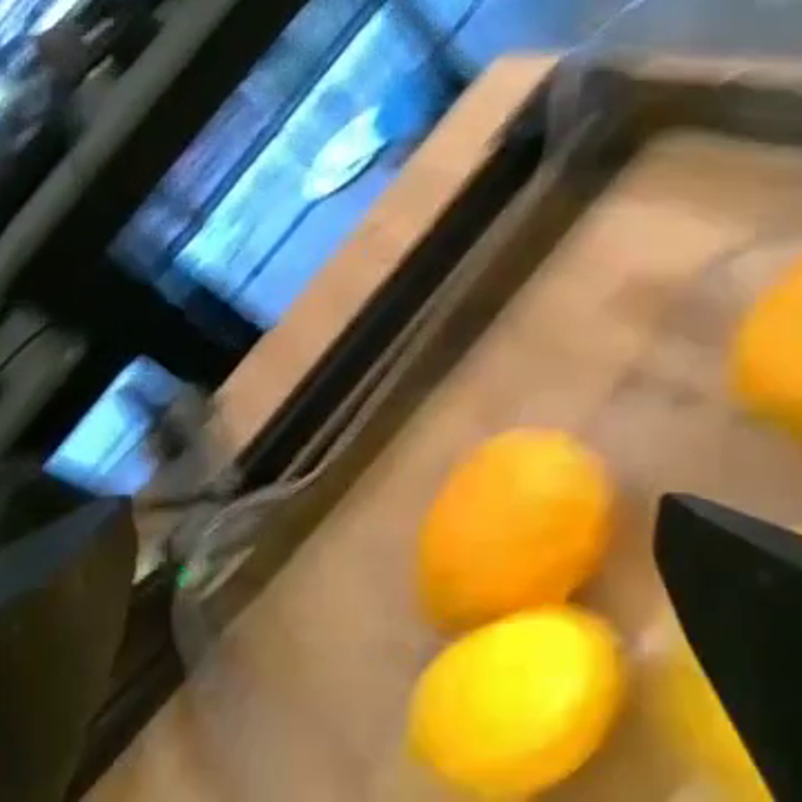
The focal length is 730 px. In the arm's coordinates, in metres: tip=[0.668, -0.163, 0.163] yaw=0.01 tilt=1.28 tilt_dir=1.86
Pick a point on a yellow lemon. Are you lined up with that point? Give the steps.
Yellow lemon: at (517, 693)
Where the gripper would land if lowered straight down: (728, 756)
Offset right in the image ≈ -0.043 m
Offset up in the image ≈ 0.021 m
Image right, in the arm's axes = (cos(yaw), sin(yaw)) = (cos(0.01), sin(0.01)) = (1.000, 0.010)
Image up, in the arm's axes = (-sin(yaw), cos(yaw)) = (-0.010, 1.000)
Move = offset right × image right + offset up × image up = -0.043 × (1.000, 0.010) + 0.021 × (-0.010, 1.000) = (-0.043, 0.021) m
Target = tip + move = (0.668, -0.163) + (-0.043, 0.021) = (0.625, -0.142) m
Distance to move = √((-0.043)² + 0.021²) = 0.048 m
Lined up (within 0.02 m)? 0.048 ≥ 0.02, so no
